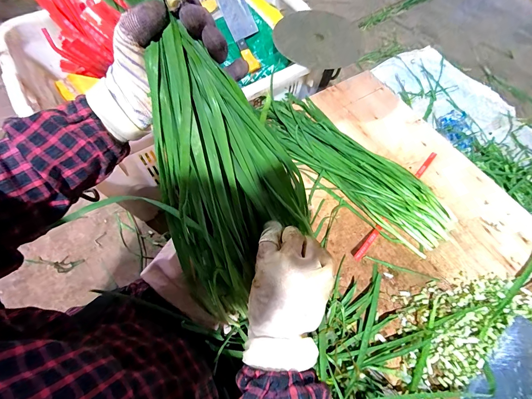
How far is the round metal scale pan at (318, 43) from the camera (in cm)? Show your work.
Endpoints: (273, 41), (364, 41)
Physical size ≈ 21.3 cm
Apparent size = 364 − 273 = 91 px
Focal length ≈ 260 px
Distance from the camera = focal length × physical size ÷ apparent size = 260 × 21.3 ÷ 91 = 60.9 cm
